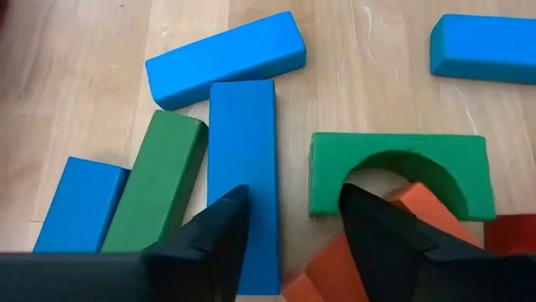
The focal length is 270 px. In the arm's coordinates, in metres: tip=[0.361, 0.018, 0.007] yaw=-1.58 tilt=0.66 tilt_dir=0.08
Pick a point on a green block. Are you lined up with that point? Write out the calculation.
Green block: pixel (153, 201)
Spot straight below the gripper: (294, 205)
Error right in the image ≈ -0.061 m
Error up in the image ≈ 0.000 m
Image right, in the arm's axes = (cos(yaw), sin(yaw)) = (cos(-1.58), sin(-1.58)) = (-0.009, -1.000)
Image up, in the arm's axes = (-sin(yaw), cos(yaw)) = (1.000, -0.009)
Move = error right × image right + error up × image up = -0.061 × (-0.009, -1.000) + 0.000 × (1.000, -0.009) = (0.001, 0.061) m
Goal = tip + move = (0.361, 0.018) + (0.001, 0.061) = (0.362, 0.079) m
Distance to move = √(0.001² + 0.061²) = 0.061 m
Lined up (within 0.02 m)? 0.061 ≥ 0.02, so no
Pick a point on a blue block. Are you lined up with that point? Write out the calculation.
Blue block: pixel (255, 51)
Spot straight below the gripper: (294, 205)
Error right in the image ≈ -0.017 m
Error up in the image ≈ 0.072 m
Image right, in the arm's axes = (cos(yaw), sin(yaw)) = (cos(-1.58), sin(-1.58)) = (-0.009, -1.000)
Image up, in the arm's axes = (-sin(yaw), cos(yaw)) = (1.000, -0.009)
Move = error right × image right + error up × image up = -0.017 × (-0.009, -1.000) + 0.072 × (1.000, -0.009) = (0.072, 0.016) m
Goal = tip + move = (0.361, 0.018) + (0.072, 0.016) = (0.433, 0.034) m
Distance to move = √(0.072² + 0.016²) = 0.074 m
Lined up (within 0.02 m)? 0.074 ≥ 0.02, so no
